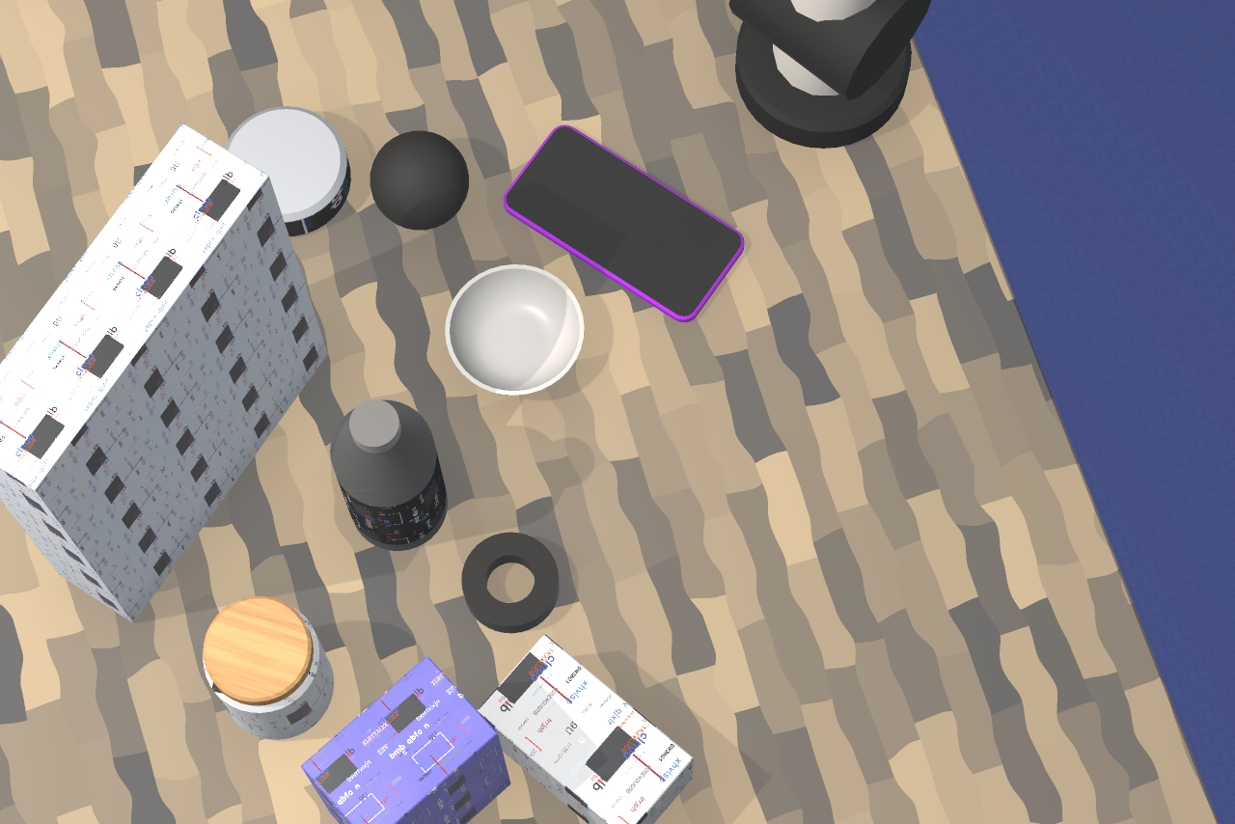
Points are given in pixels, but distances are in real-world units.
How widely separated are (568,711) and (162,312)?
1.204 feet

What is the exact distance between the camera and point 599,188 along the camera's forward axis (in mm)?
1867

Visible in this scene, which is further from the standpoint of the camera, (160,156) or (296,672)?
(296,672)

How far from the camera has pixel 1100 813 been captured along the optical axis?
1737 millimetres

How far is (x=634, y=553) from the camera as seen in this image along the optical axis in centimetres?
179.4

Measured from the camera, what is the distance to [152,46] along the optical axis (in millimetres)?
1913

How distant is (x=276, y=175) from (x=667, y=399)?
0.995 feet

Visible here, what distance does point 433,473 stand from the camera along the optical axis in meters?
1.706

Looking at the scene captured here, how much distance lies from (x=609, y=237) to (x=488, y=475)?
0.184 meters

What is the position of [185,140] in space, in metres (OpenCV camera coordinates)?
(-0.246, -0.154, 1.559)

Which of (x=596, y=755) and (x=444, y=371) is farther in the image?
(x=444, y=371)

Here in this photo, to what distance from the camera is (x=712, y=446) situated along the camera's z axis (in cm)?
181.7

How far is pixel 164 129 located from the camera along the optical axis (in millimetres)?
1893

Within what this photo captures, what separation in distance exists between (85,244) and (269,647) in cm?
36.0

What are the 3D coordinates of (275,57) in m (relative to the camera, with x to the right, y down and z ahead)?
(-0.238, -0.247, 1.909)

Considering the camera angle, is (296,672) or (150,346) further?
(296,672)

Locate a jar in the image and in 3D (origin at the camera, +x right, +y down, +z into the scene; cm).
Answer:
(268, 668), at (-21.2, 15.5, 166.2)

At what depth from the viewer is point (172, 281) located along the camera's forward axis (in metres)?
1.532
